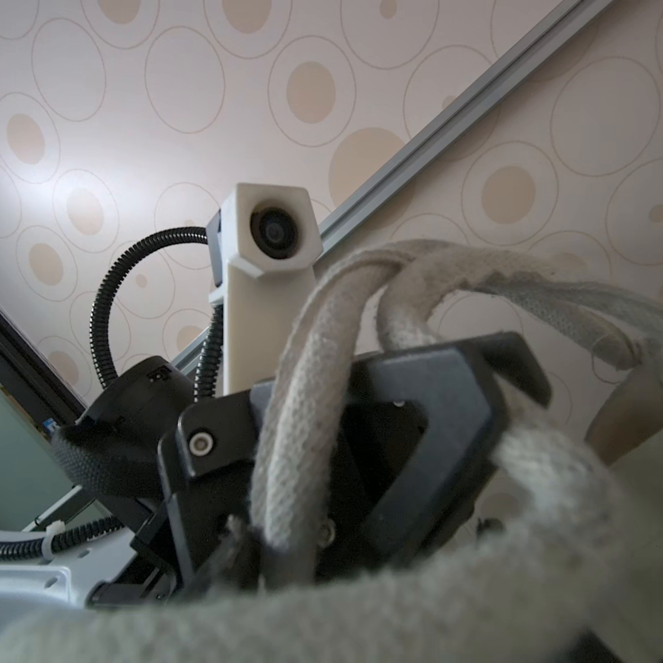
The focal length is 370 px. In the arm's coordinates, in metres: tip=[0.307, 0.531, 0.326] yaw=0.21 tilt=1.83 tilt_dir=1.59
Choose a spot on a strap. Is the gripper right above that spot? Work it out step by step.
Strap: pixel (298, 413)
Going straight down, the gripper lands at: (364, 539)
Error right in the picture: about 0.007 m (measured in the arm's xy plane; from this camera angle, the point appears left of the landing spot)
Error up in the picture: about -0.006 m (measured in the arm's xy plane; from this camera angle, the point appears above the landing spot)
Picture right, in the arm's axes = (cos(yaw), sin(yaw)) = (cos(0.21), sin(0.21)) = (0.978, 0.208)
Picture up, in the arm's axes = (-sin(yaw), cos(yaw)) = (-0.208, 0.978)
Move = error right * picture right + error up * picture up = 0.007 * (0.978, 0.208) + (-0.006) * (-0.208, 0.978) = (0.008, -0.004) m
Target = tip + move = (0.307, 0.531) + (0.008, -0.004) = (0.315, 0.527) m
Distance to move = sqrt(0.008^2 + (-0.004)^2) = 0.009 m
Lined up (within 0.02 m)? 0.009 < 0.02, so yes
